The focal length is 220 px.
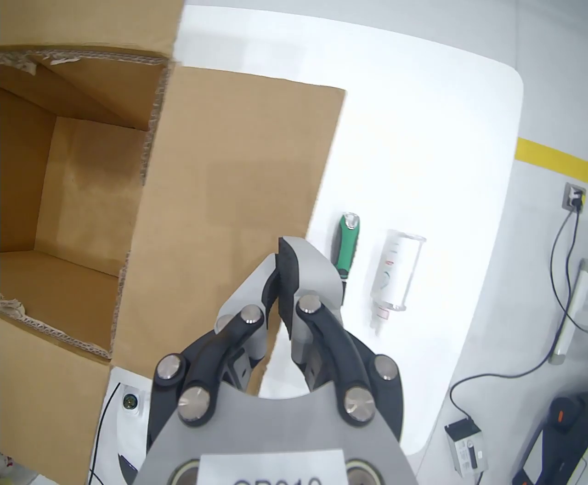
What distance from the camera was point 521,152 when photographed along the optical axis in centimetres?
82.6

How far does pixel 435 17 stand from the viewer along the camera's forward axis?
85.3 centimetres

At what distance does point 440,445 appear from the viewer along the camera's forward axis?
84.7cm

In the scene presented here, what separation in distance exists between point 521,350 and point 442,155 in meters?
1.074

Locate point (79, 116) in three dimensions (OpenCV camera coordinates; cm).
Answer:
(-29.5, -17.9, 29.0)

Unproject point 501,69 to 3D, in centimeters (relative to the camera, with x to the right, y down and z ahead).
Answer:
(30.5, -24.8, 27.5)

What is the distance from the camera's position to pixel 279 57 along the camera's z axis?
293 millimetres

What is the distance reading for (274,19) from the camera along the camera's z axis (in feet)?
0.947

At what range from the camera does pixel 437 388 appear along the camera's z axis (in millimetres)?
309

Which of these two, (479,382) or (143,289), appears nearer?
(143,289)

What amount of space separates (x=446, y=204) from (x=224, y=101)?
303 millimetres

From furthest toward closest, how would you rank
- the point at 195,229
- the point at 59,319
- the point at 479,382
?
the point at 479,382 > the point at 59,319 > the point at 195,229

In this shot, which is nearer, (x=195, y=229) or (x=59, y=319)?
(x=195, y=229)

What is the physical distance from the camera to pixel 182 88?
0.474 ft

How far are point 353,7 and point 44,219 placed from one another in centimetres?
130.4

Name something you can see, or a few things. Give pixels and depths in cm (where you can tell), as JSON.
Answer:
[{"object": "green-handled screwdriver", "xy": [348, 245], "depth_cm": 28.2}, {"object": "clear bottle", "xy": [396, 270]}, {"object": "black box", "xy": [464, 443], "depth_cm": 77.8}]

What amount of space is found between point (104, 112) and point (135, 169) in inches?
3.07

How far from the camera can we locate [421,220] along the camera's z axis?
298 mm
